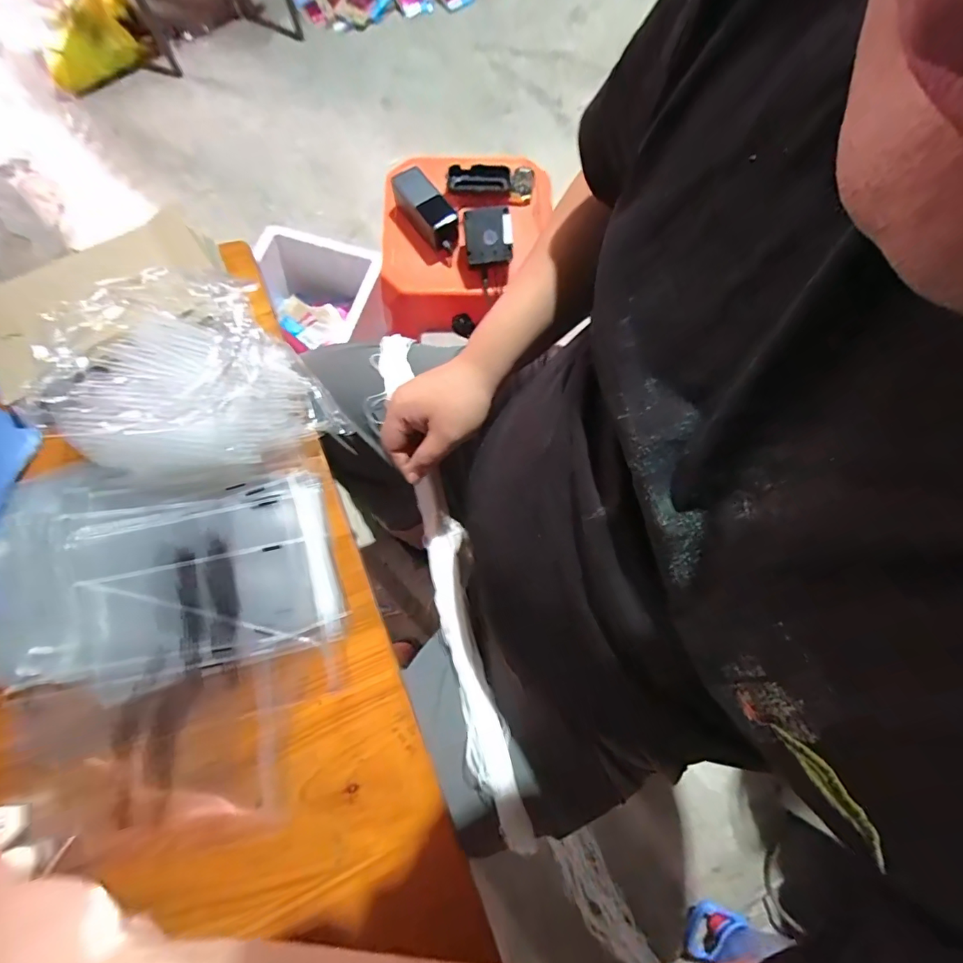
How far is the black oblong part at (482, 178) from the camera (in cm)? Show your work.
Edge pixels: (446, 178), (510, 178)
Real size: about 10.7 cm
Size in the image = 510 - 446 = 64 px
Focal length: about 470 px
Distance from the camera = focal length * real size / size in the image = 470 * 10.7 / 64 = 78.6 cm
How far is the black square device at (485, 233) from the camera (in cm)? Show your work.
Edge pixels: (488, 207), (488, 266)
Real size: about 9.0 cm
Size in the image = 266 - 207 = 59 px
Distance from the camera = focal length * real size / size in the image = 470 * 9.0 / 59 = 71.7 cm
